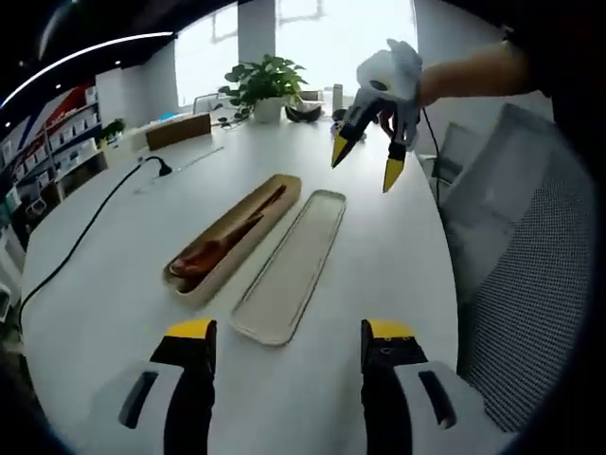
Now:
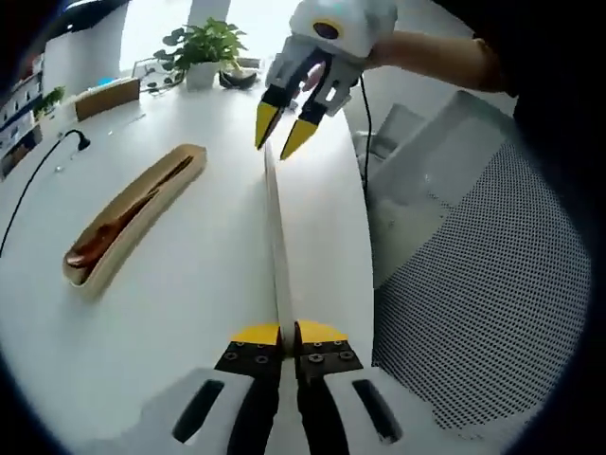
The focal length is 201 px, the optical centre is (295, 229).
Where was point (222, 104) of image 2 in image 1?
[293, 136]
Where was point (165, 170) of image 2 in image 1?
[263, 196]
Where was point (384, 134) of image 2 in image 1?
[445, 155]
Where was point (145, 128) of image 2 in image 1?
[225, 159]
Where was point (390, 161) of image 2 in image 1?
[457, 185]
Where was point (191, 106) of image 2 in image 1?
[264, 139]
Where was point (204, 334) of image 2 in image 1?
[313, 338]
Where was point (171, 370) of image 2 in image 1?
[277, 371]
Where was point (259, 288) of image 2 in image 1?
[363, 299]
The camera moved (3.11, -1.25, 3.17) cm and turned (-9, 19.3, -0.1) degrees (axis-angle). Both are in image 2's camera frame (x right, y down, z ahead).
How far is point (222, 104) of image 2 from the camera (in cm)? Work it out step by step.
Same point in image 1: (293, 136)
Lens distortion: too large to triangulate
Depth: about 49.4 cm
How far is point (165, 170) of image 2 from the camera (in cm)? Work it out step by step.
Same point in image 1: (263, 196)
Lens distortion: too large to triangulate
Depth: about 21.5 cm
